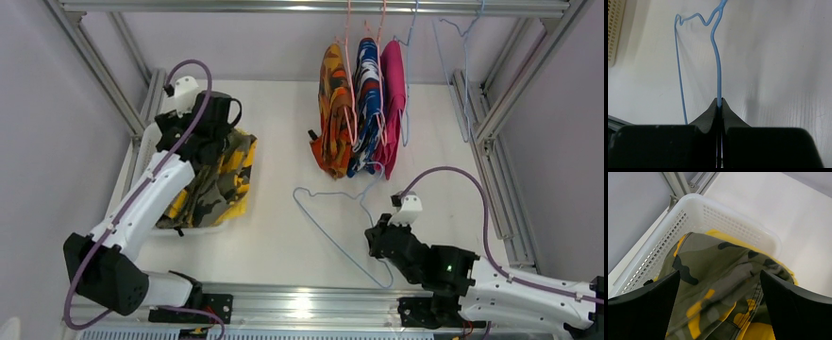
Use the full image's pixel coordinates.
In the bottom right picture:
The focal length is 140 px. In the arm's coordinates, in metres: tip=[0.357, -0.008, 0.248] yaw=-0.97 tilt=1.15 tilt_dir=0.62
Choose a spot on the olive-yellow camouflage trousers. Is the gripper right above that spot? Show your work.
Olive-yellow camouflage trousers: at (720, 273)
Going straight down, the gripper lands at: (724, 286)
Offset right in the image ≈ -0.005 m
Offset up in the image ≈ 0.016 m
Image right, in the arm's axes = (cos(yaw), sin(yaw)) = (cos(-0.97), sin(-0.97)) = (0.565, -0.825)
Image up, in the arm's axes = (-sin(yaw), cos(yaw)) = (0.825, 0.565)
Move = offset right · image right + offset up · image up = -0.005 · (0.565, -0.825) + 0.016 · (0.825, 0.565) = (0.010, 0.013) m
Target = tip + move = (0.357, -0.008) + (0.010, 0.013) = (0.367, 0.005) m
Distance to move = √(0.010² + 0.013²) = 0.016 m
Lined up (within 0.02 m)? 0.016 < 0.02, so yes
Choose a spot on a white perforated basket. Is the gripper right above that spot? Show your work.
White perforated basket: at (723, 210)
Going straight down, the gripper lands at: (724, 286)
Offset right in the image ≈ 0.002 m
Offset up in the image ≈ 0.169 m
Image right, in the arm's axes = (cos(yaw), sin(yaw)) = (cos(-0.97), sin(-0.97)) = (0.565, -0.825)
Image up, in the arm's axes = (-sin(yaw), cos(yaw)) = (0.825, 0.565)
Move = offset right · image right + offset up · image up = 0.002 · (0.565, -0.825) + 0.169 · (0.825, 0.565) = (0.141, 0.094) m
Target = tip + move = (0.357, -0.008) + (0.141, 0.094) = (0.498, 0.086) m
Distance to move = √(0.141² + 0.094²) = 0.169 m
Lined up (within 0.02 m)? 0.169 ≥ 0.02, so no
